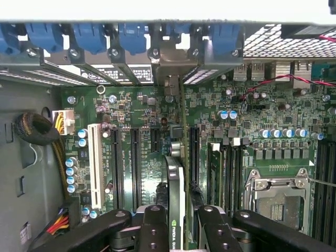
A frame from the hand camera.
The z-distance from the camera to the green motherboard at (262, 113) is 22 centimetres.
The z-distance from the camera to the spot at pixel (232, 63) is 11 centimetres.
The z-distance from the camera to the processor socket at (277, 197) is 23 centimetres.
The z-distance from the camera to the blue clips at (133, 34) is 9 centimetres.
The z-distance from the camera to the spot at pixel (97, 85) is 21 centimetres.
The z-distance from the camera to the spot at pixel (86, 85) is 20 centimetres.
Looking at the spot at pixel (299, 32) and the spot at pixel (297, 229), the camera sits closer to the spot at pixel (299, 32).
